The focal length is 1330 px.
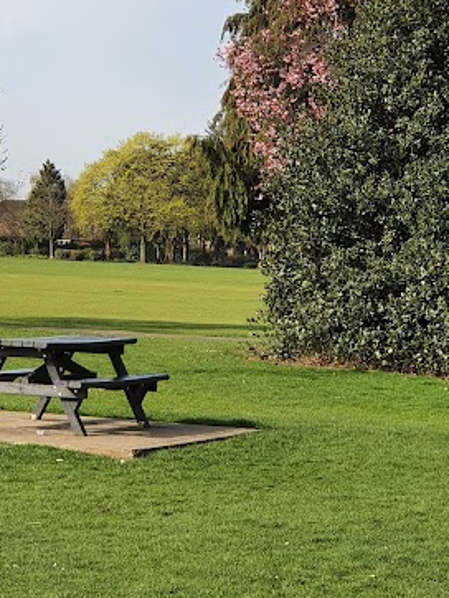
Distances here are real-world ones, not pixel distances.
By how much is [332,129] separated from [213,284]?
48533mm

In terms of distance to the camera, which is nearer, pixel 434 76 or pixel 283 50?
pixel 434 76

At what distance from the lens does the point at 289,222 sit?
2408cm

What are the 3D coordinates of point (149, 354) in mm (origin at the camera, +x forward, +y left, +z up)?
(24487, 1376, -1010)

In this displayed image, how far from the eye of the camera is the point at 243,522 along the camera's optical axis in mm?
9121

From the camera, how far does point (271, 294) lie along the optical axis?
24.4m

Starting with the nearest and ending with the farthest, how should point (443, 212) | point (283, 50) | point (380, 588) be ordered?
point (380, 588) → point (443, 212) → point (283, 50)

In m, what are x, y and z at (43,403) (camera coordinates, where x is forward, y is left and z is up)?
(13.63, 1.84, -1.06)

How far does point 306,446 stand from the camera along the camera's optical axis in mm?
12759

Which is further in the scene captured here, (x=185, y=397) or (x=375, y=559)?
(x=185, y=397)

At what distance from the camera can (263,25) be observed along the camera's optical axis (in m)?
33.0

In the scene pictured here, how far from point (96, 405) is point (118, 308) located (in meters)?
29.5

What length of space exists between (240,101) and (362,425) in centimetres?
1594

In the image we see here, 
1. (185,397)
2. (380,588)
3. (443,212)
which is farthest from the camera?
(443,212)

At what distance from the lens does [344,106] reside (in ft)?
76.1

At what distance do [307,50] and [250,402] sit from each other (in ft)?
39.3

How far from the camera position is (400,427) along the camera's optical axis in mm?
15103

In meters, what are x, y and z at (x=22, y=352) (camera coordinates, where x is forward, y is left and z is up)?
(12.95, 1.96, -0.52)

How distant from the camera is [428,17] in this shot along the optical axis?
2264 cm

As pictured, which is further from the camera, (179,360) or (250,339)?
(250,339)

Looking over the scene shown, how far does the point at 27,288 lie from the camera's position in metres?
58.7

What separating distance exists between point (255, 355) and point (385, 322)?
3013 mm

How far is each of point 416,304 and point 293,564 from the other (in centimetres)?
1438
